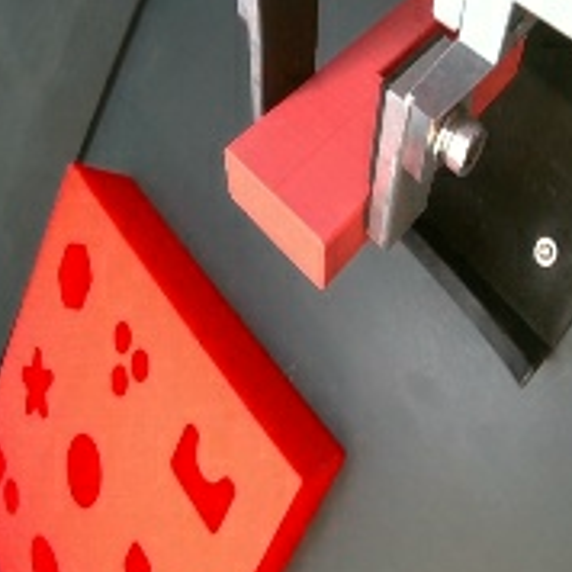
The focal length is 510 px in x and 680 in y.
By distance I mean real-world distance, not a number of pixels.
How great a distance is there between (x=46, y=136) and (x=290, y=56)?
0.32 metres

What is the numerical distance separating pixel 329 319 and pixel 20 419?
23.9 centimetres

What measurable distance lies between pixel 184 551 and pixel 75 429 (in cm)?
10.6

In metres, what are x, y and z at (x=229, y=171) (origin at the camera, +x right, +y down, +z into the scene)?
(-0.017, -0.026, 0.153)

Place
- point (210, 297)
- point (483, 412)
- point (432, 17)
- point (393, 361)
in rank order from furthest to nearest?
1. point (210, 297)
2. point (393, 361)
3. point (483, 412)
4. point (432, 17)

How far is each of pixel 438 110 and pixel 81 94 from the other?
13.94 inches

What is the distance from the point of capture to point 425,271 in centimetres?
26.2

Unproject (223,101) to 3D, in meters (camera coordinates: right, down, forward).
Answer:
(-0.042, -0.094, 0.336)

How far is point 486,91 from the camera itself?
6.67 inches

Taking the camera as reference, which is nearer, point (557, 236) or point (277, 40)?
point (277, 40)

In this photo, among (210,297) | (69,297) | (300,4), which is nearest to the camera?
(300,4)

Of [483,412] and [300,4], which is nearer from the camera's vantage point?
[300,4]

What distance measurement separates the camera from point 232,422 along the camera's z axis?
267 millimetres

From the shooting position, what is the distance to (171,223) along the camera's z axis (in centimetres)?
36.1

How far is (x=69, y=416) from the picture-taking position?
1.120 ft

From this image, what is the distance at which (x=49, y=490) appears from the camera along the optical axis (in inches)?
13.89

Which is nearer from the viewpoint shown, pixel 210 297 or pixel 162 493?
pixel 162 493

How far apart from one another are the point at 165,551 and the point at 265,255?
0.464 ft

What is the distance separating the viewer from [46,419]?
1.170 ft

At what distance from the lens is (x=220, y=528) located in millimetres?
271

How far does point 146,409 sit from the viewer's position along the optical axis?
0.991ft

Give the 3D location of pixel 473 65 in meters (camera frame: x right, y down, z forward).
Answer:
(0.041, -0.036, 0.106)

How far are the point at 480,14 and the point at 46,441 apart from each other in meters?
0.35
